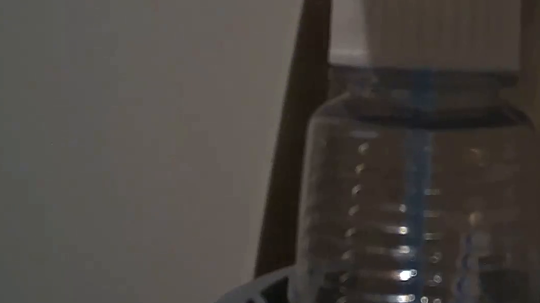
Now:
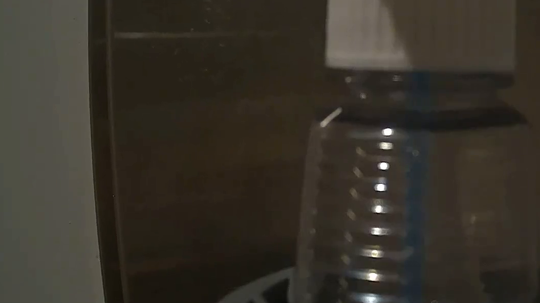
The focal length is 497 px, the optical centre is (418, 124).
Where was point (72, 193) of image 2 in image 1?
[269, 73]
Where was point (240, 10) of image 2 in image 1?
out of view
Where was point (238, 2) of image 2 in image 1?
out of view
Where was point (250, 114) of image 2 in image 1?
hidden
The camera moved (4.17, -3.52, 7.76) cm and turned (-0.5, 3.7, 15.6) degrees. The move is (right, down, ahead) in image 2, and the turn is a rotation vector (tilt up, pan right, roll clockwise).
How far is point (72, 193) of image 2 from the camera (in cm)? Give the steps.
In image 1: (269, 73)
Lens distortion: too large to triangulate
Depth by eye ≈ 20.4 cm
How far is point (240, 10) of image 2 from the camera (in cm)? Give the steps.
In image 1: out of view, so can't triangulate
Depth by eye ≈ 18.7 cm
